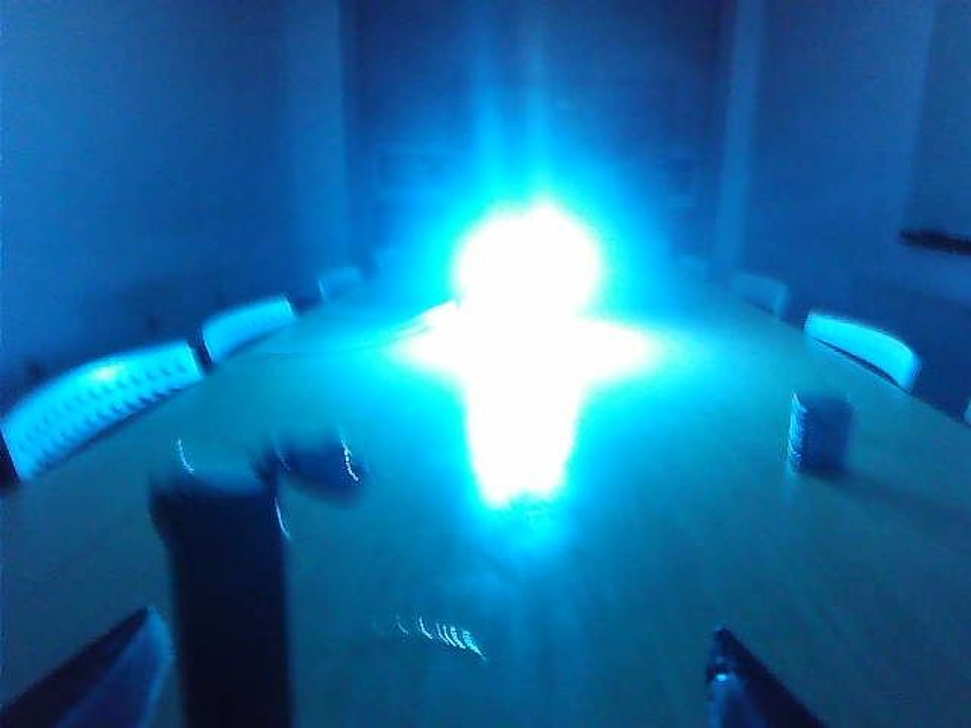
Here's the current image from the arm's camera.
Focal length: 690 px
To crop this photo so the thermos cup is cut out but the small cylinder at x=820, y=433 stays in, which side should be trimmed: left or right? left
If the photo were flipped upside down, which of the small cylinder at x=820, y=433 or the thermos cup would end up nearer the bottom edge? the small cylinder
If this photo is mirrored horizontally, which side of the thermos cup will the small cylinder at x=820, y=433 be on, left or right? left
